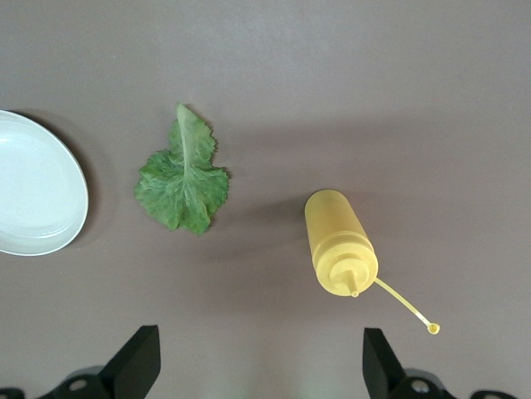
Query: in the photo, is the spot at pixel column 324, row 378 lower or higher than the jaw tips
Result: lower
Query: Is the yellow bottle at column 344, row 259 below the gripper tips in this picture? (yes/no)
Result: no
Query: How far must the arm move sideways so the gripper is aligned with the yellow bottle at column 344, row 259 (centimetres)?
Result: 6.6 centimetres to the right
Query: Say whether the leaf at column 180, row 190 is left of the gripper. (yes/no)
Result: yes
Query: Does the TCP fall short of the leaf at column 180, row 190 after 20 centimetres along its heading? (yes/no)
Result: yes
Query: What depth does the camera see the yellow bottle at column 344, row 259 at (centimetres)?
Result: 32.8 centimetres
